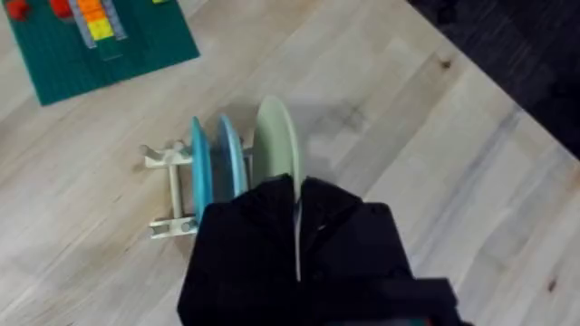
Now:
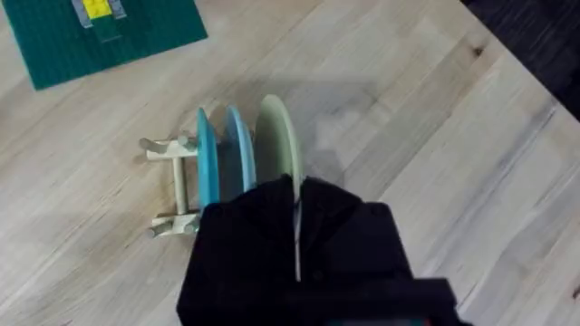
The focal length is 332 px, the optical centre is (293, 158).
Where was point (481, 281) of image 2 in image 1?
[461, 275]
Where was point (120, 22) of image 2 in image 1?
[121, 43]
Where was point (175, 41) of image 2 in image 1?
[170, 60]
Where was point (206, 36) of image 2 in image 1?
[198, 55]
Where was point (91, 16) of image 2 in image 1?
[95, 38]
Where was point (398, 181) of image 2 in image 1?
[379, 183]
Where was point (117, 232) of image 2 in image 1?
[116, 236]
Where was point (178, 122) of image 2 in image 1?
[173, 134]
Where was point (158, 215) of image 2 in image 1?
[155, 220]
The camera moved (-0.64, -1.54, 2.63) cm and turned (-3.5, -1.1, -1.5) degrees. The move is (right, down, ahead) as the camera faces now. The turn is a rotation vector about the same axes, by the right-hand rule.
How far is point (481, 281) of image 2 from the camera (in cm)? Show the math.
In image 1: (461, 275)
Lens distortion: small
Without the rotation = (461, 275) rotated by (3.5, 1.1, 1.5) degrees = (463, 258)
Shift in y = 258 - 281 = -23 px
Pixels from centre = 258 - 158 = 100 px
Depth = (focal length * move down - pixels from centre * move ahead) / shift = (332 * (-1.54) - 100 * 2.63) / (-23) = (-511.28 - 263) / (-23) = -774.28 / (-23) = 33.7 cm
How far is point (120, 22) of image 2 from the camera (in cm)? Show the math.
In image 1: (121, 43)
Lens distortion: small
Without the rotation = (121, 43) rotated by (3.5, 1.1, 1.5) degrees = (128, 17)
Shift in x = 128 - 120 = 8 px, too small to triangulate
Depth ~ 31.2 cm
